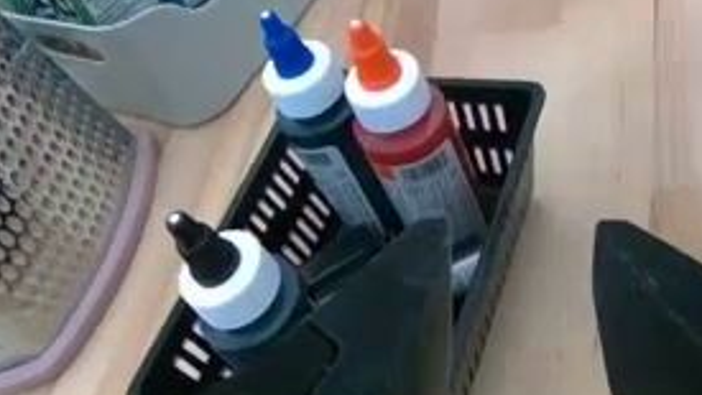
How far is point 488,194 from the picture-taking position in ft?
1.160

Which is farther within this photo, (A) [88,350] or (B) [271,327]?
(A) [88,350]

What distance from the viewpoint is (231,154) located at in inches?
17.32

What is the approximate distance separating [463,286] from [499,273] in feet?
0.058

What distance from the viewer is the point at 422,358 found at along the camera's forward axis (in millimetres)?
85

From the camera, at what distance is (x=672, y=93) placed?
0.357 m

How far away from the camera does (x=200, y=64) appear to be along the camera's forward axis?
1.420 feet

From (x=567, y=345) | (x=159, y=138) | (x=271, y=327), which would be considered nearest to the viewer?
(x=271, y=327)

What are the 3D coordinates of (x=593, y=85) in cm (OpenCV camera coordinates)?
(11.4, -5.3, 37.6)

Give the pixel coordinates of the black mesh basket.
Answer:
[496,138]

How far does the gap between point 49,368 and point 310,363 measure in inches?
13.64

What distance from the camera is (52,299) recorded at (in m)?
0.388

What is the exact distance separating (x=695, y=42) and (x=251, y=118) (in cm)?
23.2

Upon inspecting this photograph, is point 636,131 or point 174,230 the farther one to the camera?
point 636,131

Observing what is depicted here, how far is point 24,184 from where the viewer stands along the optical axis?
0.382 metres

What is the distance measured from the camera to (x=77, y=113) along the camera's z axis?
417mm

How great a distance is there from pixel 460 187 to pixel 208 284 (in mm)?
106

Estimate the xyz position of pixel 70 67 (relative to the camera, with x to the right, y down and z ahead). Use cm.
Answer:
(-15.0, -7.1, 46.2)
